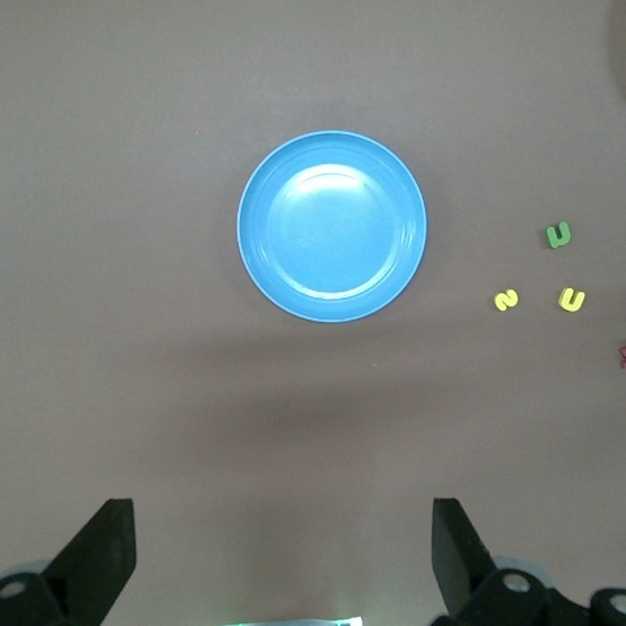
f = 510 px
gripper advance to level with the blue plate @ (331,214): 39.1 centimeters
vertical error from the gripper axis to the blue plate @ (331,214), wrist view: up: 14.0 centimeters
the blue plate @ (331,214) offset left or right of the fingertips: right: 2.5 centimeters
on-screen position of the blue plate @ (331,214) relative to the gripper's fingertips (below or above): above
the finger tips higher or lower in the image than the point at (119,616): higher
